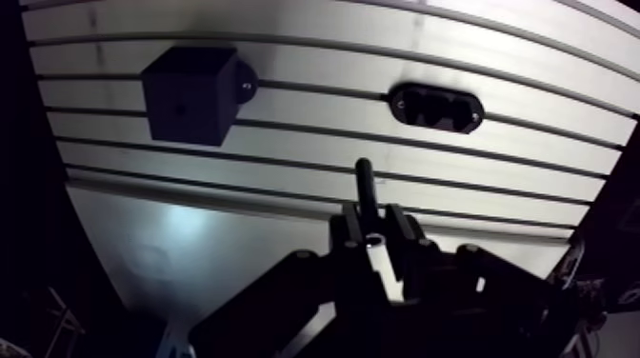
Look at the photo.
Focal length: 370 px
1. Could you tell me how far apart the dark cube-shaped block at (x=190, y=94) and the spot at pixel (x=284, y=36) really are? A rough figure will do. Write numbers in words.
four inches
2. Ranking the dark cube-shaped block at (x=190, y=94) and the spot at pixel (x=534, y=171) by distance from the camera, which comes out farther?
the spot at pixel (x=534, y=171)
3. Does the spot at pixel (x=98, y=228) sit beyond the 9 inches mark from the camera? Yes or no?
yes
